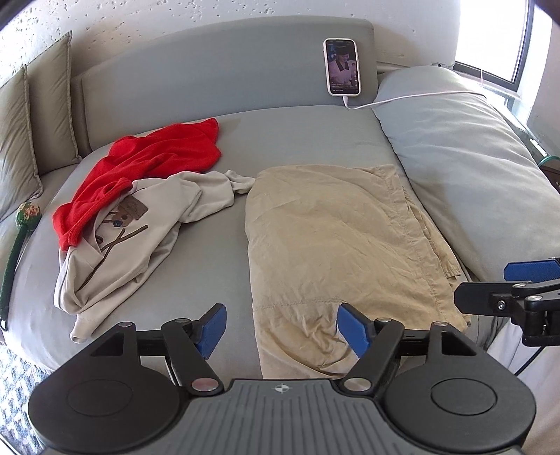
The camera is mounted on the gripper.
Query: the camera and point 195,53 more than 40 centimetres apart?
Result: Yes
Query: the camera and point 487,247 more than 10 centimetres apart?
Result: Yes
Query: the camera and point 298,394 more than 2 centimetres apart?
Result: Yes
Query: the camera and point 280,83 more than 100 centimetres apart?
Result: No
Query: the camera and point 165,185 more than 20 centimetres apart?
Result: Yes
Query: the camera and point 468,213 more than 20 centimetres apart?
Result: Yes
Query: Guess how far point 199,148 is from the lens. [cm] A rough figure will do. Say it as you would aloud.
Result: Forty-eight centimetres
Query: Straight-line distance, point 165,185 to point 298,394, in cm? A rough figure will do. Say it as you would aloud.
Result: Thirty-four centimetres
